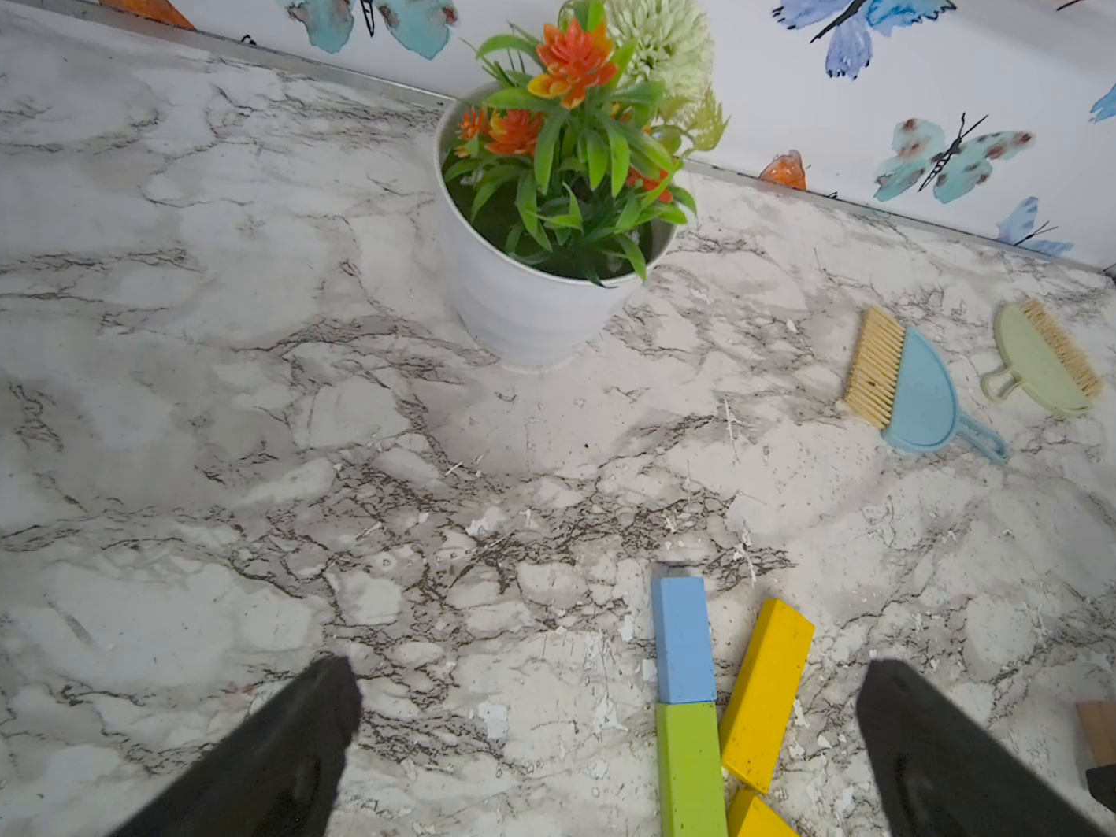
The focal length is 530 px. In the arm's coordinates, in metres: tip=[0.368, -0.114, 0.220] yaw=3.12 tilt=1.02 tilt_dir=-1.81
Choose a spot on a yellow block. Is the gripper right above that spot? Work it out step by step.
Yellow block: at (751, 733)
Going straight down, the gripper lands at: (469, 693)
Gap right in the image ≈ 0.149 m
Gap up in the image ≈ -0.018 m
Image right, in the arm's axes = (cos(yaw), sin(yaw)) = (cos(3.12), sin(3.12)) = (-1.000, 0.022)
Image up, in the arm's axes = (-sin(yaw), cos(yaw)) = (-0.022, -1.000)
Move = gap right × image right + gap up × image up = 0.149 × (-1.000, 0.022) + (-0.018) × (-0.022, -1.000) = (-0.149, 0.021) m
New position = tip + move = (0.368, -0.114) + (-0.149, 0.021) = (0.219, -0.093) m
Distance to move = √((-0.149)² + 0.021²) = 0.150 m
Lined up (within 0.02 m)? 0.150 ≥ 0.02, so no
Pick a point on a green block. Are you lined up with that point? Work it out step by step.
Green block: at (694, 815)
Going straight down, the gripper lands at: (469, 693)
Gap right in the image ≈ 0.113 m
Gap up in the image ≈ -0.050 m
Image right, in the arm's axes = (cos(yaw), sin(yaw)) = (cos(3.12), sin(3.12)) = (-1.000, 0.022)
Image up, in the arm's axes = (-sin(yaw), cos(yaw)) = (-0.022, -1.000)
Move = gap right × image right + gap up × image up = 0.113 × (-1.000, 0.022) + (-0.050) × (-0.022, -1.000) = (-0.112, 0.052) m
New position = tip + move = (0.368, -0.114) + (-0.112, 0.052) = (0.256, -0.062) m
Distance to move = √((-0.112)² + 0.052²) = 0.123 m
Lined up (within 0.02 m)? 0.123 ≥ 0.02, so no
